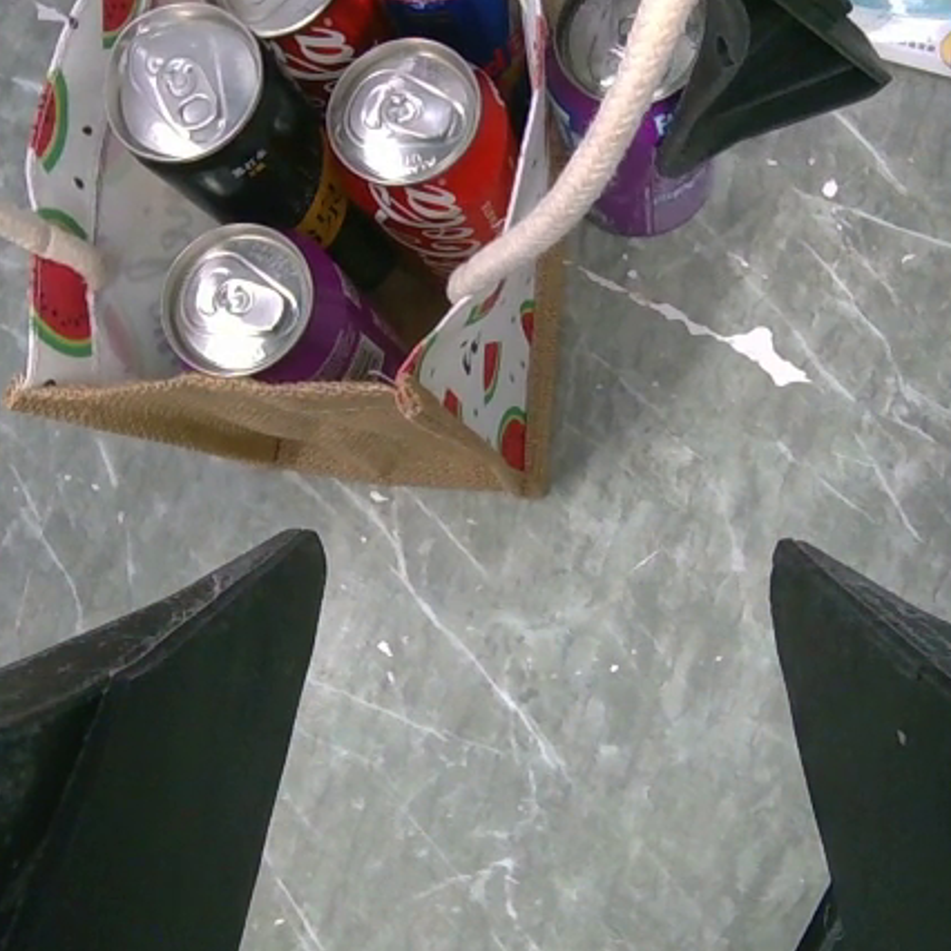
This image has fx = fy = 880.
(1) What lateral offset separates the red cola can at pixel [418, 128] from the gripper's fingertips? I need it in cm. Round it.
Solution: 5 cm to the left
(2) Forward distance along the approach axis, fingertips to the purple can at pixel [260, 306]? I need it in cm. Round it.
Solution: 14 cm
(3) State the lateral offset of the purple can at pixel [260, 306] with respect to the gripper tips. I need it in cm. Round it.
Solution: 10 cm to the left
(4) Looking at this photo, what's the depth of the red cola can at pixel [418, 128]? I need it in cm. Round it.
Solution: 29 cm
